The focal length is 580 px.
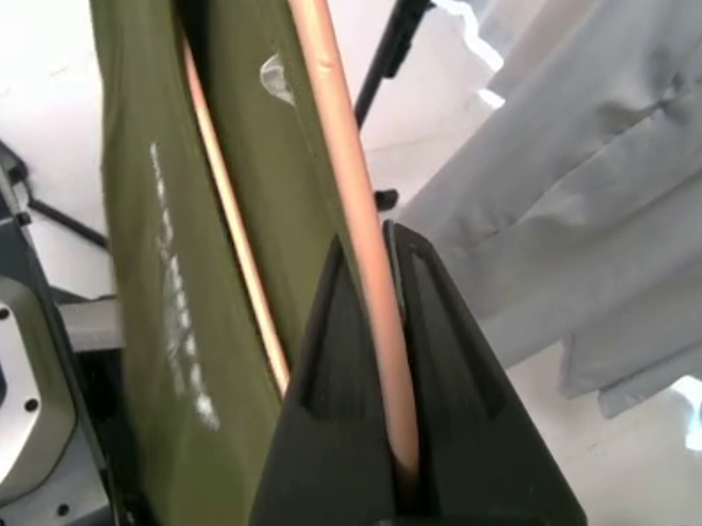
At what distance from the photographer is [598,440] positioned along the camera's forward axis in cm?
124.6

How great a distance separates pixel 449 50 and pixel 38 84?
106.3cm

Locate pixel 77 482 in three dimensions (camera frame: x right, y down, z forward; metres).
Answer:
(-0.158, 0.127, 0.323)

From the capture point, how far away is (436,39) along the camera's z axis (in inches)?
63.67

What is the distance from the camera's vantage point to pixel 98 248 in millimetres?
1099

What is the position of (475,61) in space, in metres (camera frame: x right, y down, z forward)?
(0.354, -0.577, 1.625)

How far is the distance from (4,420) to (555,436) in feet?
3.76

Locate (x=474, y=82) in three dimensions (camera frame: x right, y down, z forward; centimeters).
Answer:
(34.1, -50.4, 158.6)

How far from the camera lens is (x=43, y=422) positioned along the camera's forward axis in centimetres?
32.1

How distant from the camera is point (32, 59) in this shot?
121.3 cm

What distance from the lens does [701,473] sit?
1.29 metres

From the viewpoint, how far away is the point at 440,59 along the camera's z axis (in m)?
1.59

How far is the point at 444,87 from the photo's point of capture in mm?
1550

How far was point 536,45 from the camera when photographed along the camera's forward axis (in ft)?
4.70

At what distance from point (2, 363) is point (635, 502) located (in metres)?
1.28

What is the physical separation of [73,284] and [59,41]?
59.4 cm

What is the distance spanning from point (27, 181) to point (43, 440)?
953 mm
